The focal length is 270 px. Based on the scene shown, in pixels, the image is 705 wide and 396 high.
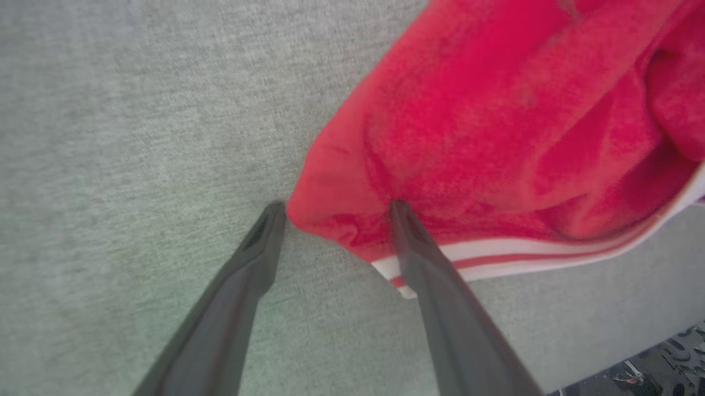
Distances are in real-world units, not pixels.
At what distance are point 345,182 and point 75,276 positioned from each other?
0.321 ft

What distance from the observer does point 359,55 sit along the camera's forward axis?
0.297 ft

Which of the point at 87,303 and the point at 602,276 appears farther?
the point at 602,276

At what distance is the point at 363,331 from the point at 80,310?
10.1 cm

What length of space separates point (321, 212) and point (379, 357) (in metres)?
0.064

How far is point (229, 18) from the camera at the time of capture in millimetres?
86

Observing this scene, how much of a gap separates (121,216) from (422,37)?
118 mm

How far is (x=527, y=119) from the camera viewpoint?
0.099 m

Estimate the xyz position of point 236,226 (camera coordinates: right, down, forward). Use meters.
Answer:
(-0.039, 0.013, 0.092)

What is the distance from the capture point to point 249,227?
0.092 m

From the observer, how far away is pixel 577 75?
9.9cm

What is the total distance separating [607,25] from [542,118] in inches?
1.83

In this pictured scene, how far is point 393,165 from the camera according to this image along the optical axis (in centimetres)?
9.6

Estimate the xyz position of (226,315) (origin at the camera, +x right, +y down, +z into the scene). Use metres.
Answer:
(-0.030, 0.030, 0.063)

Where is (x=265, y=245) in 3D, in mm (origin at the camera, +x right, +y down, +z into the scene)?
(-25, 17, 79)

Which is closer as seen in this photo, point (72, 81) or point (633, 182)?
point (72, 81)

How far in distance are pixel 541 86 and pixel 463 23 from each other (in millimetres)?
38

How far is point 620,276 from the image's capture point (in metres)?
0.116

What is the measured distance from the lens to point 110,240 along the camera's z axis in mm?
87

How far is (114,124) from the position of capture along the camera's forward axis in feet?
0.278
